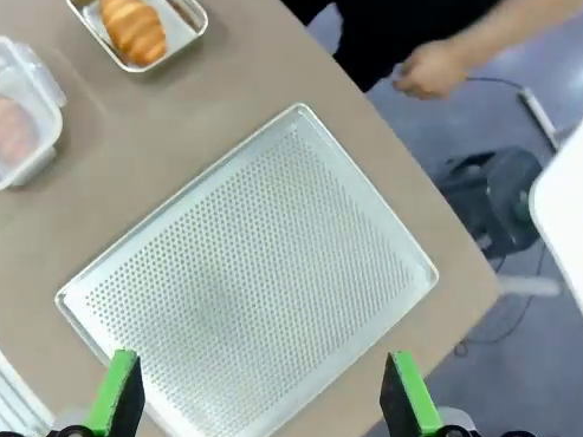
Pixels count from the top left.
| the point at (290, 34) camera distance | 22 in |
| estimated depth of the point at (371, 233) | 22 in |
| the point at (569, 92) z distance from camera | 73 in |
